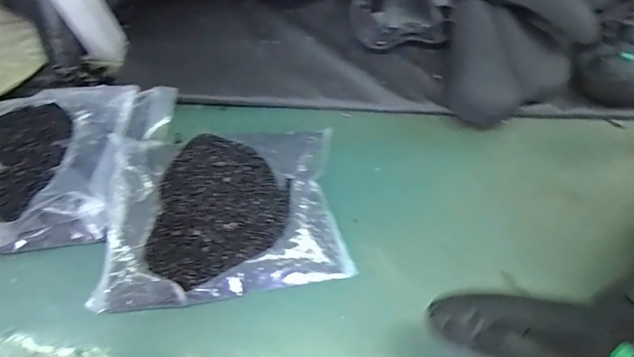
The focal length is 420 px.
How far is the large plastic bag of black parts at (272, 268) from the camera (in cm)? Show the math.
Opposite edges: (101, 275), (356, 268)
Actual span: about 32.2 cm
Span in pixels = sqrt((356 - 101)^2 + (275 - 268)^2) = 255 px
Depth = focal length * actual span / span in pixels = 420 * 32.2 / 255 = 53.0 cm
